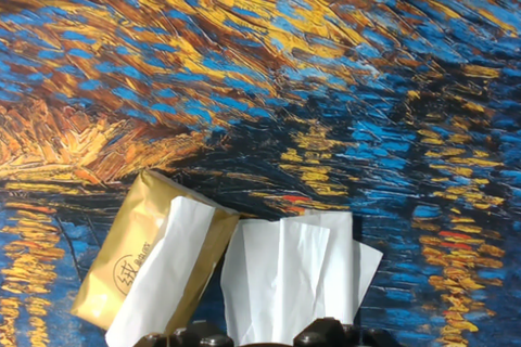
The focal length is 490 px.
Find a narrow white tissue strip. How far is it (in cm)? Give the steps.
Pixel: (150, 305)
Endpoints: (141, 268), (184, 289)
Span in pixels = sqrt((184 - 141)^2 + (289 - 268)^2) = 48 px
True span: about 3.7 cm
Depth = focal length * true span / span in pixels = 490 * 3.7 / 48 = 37.8 cm
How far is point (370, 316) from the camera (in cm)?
43.6
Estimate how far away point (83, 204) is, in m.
0.451
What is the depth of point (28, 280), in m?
0.451
